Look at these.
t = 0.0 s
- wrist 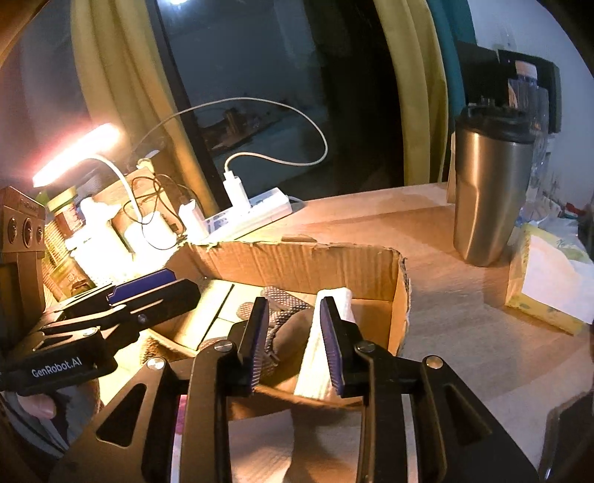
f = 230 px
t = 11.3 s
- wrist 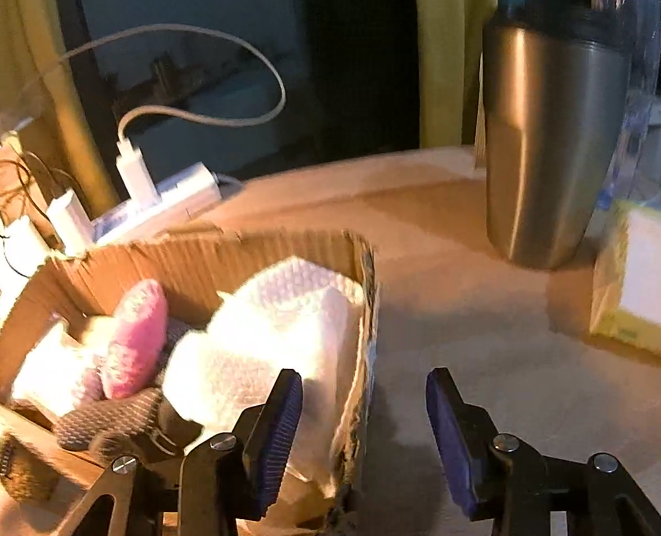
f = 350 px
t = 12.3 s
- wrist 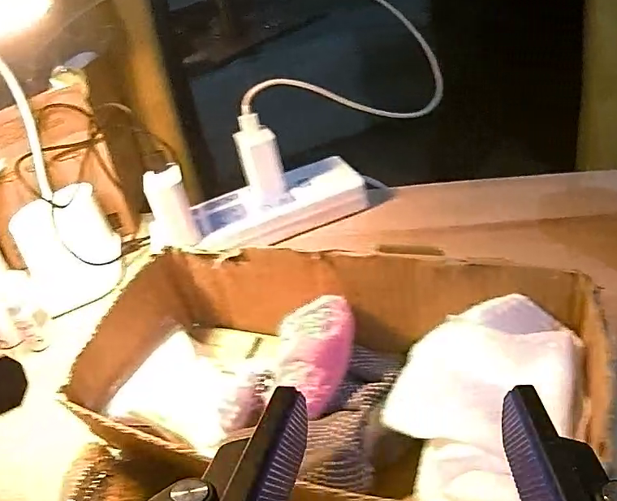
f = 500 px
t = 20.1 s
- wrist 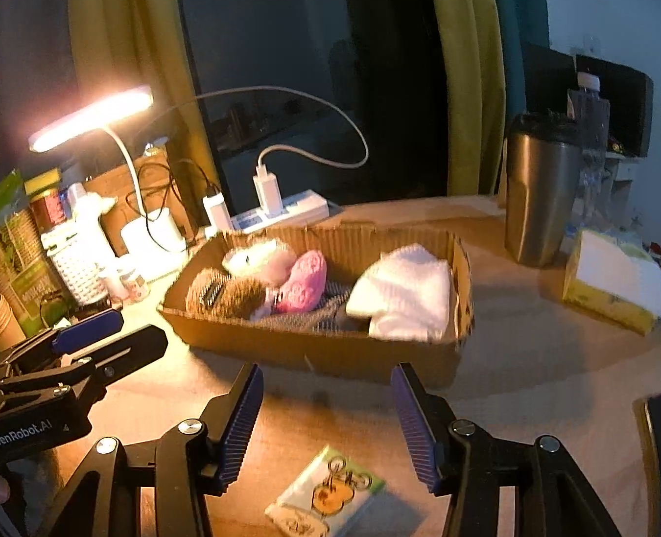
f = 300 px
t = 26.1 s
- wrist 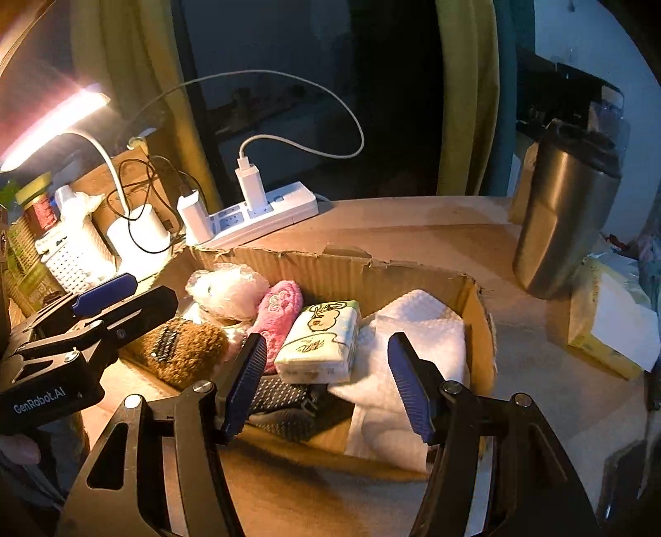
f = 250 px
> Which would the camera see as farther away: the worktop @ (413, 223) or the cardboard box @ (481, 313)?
the worktop
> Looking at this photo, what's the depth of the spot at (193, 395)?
roughly 2.7 inches
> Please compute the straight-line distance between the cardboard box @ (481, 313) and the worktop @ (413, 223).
roughly 7.8 inches
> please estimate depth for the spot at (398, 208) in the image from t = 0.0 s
roughly 12.8 inches
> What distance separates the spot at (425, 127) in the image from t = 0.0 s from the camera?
roughly 23.5 inches
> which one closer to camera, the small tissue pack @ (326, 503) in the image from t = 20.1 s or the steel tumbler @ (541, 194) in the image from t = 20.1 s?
the small tissue pack
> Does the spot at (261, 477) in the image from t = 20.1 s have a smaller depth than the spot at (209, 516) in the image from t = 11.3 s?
no
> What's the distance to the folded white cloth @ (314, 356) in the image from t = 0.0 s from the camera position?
roughly 6.0 inches
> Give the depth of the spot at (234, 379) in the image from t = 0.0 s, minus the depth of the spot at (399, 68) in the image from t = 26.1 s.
-19.1 inches
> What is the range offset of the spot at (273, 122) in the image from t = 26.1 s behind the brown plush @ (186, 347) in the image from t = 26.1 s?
roughly 15.5 inches
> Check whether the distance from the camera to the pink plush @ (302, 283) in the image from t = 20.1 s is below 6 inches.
no
